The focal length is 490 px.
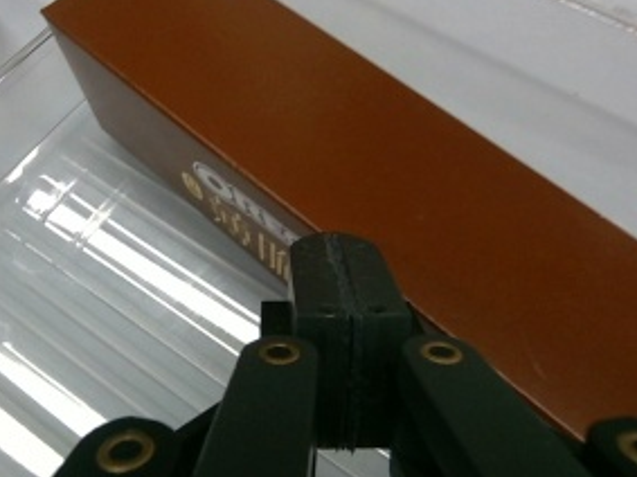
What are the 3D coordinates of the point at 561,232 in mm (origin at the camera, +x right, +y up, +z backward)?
(46, 1, -96)

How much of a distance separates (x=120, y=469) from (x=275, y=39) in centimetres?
11.4

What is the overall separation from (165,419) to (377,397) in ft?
0.29

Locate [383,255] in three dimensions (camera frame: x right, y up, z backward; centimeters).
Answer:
(1.2, -0.3, -9.3)

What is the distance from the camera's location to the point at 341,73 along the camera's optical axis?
5.21 inches

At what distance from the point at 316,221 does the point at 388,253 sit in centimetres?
1.5

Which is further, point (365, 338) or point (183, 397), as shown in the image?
point (183, 397)

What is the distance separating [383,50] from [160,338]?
5.78 inches

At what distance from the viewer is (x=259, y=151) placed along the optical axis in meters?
0.12

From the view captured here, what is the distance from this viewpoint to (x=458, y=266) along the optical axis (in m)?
0.09

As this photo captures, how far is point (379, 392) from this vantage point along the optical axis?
78 millimetres

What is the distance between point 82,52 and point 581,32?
205 mm

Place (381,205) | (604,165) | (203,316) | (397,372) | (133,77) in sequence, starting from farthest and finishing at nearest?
(604,165) > (203,316) > (133,77) > (381,205) > (397,372)

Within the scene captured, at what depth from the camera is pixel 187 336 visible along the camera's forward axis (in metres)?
0.15

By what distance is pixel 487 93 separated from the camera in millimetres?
203

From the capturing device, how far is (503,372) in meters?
0.09

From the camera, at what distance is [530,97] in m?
0.20

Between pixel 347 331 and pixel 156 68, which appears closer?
pixel 347 331

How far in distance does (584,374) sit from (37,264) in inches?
6.23

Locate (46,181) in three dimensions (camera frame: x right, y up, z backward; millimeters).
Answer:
(-99, 21, -171)

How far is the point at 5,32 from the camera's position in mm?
198

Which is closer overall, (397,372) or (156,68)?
(397,372)

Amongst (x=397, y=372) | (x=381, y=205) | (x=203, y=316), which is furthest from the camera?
(x=203, y=316)
